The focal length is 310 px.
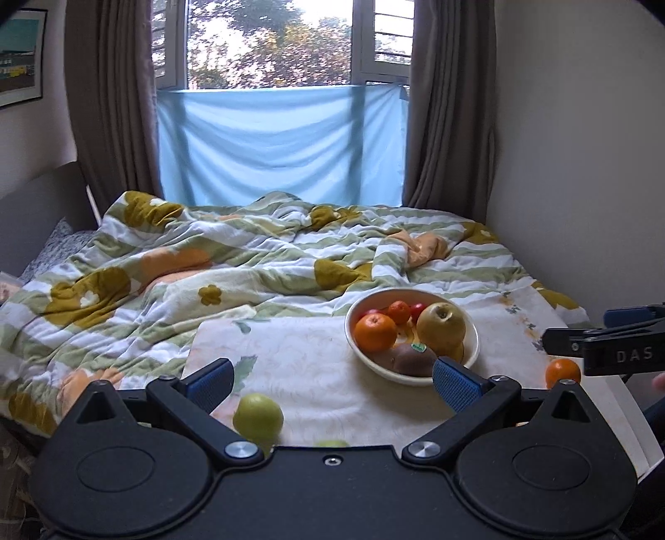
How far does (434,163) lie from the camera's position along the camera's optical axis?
136.2cm

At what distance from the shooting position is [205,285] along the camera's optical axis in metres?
0.789

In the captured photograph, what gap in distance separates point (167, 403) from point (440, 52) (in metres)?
1.573

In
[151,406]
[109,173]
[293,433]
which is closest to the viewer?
[151,406]

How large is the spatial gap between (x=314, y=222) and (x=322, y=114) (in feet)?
2.022

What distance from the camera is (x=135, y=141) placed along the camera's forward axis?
110.1 centimetres

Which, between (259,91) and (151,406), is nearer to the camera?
(151,406)

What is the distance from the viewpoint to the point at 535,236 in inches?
41.86

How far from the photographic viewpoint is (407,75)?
1.270m

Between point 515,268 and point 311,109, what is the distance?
45.89 inches

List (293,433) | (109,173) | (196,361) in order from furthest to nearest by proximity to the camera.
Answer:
(109,173) → (196,361) → (293,433)

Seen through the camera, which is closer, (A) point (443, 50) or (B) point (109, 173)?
(A) point (443, 50)

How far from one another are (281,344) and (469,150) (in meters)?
1.406

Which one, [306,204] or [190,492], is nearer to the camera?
[190,492]

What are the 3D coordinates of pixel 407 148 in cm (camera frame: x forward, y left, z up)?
(138.3, -36.6, 69.6)

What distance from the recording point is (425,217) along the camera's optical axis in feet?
4.297

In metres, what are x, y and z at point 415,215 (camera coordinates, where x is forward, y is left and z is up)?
(1.336, -0.369, 0.336)

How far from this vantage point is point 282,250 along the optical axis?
962mm

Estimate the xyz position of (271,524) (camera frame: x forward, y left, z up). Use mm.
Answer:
(41, 11, -40)

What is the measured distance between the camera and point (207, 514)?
41 mm

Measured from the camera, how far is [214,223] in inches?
37.66

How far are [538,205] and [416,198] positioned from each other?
0.643 m

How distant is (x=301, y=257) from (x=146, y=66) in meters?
1.156
